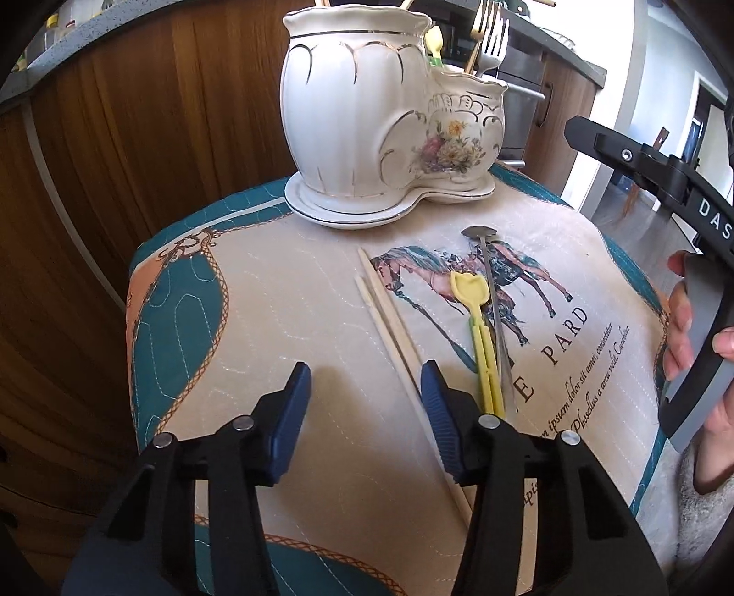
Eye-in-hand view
Question: For the log: distance between the point at (428, 509) and the point at (152, 152)? (in centimetres)
Answer: 49.3cm

Question: The point at (341, 388) and the point at (152, 152): which one is nearer to the camera?
Answer: The point at (341, 388)

Question: Okay, how far behind the point at (428, 509) does the point at (161, 174) sit? (in centimetres)
Answer: 22.5cm

Question: depth from camera for the point at (153, 418)
(in centimetres)
Answer: 10.5cm

Question: So how far away from us is the point at (458, 123) in this picture? (in centimetres)
Answer: 15.4cm

Question: What's the camera's distance to the point at (380, 145)? (in centimetres)
Answer: 13.5cm

